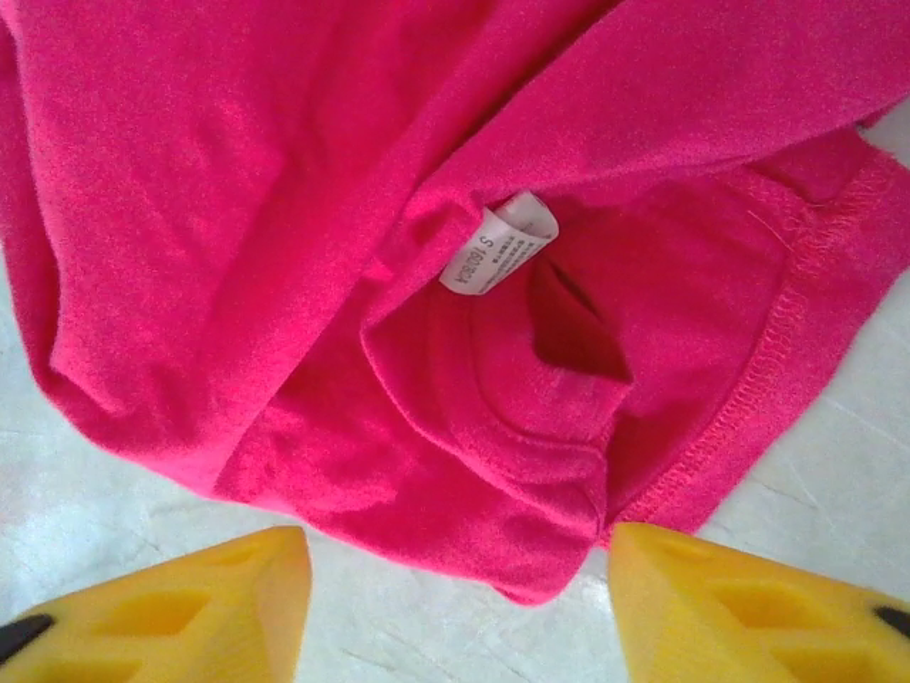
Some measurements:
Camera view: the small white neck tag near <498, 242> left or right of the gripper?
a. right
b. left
a.
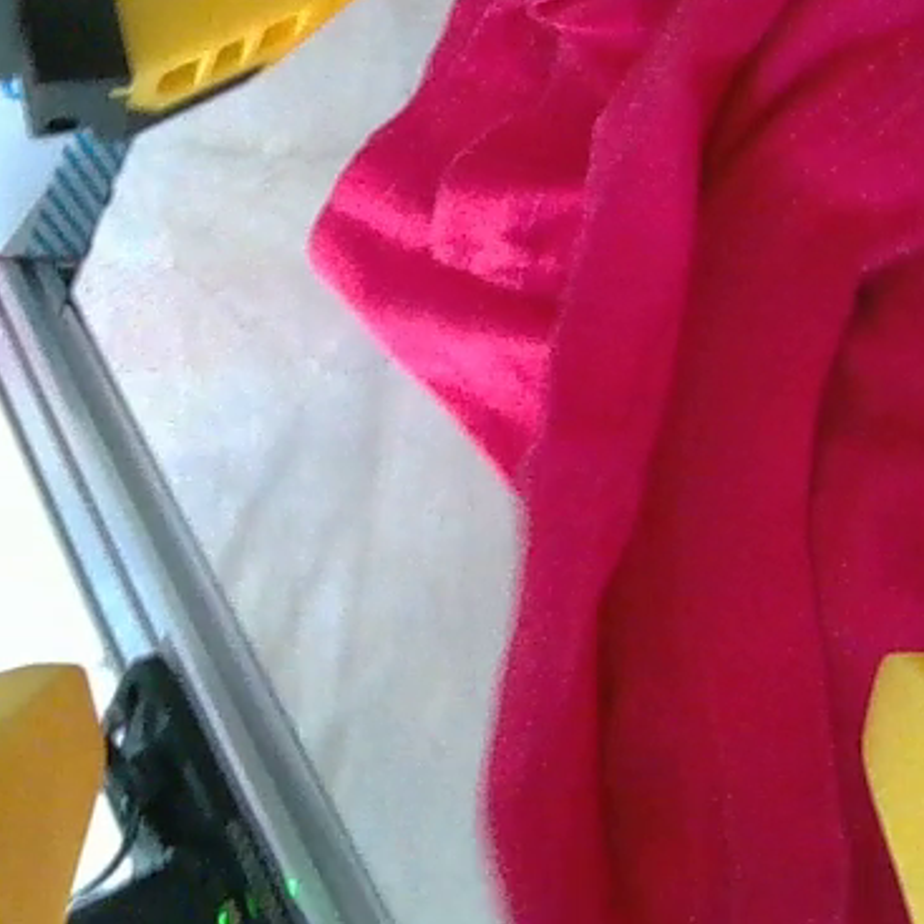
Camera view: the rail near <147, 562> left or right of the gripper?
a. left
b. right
a.
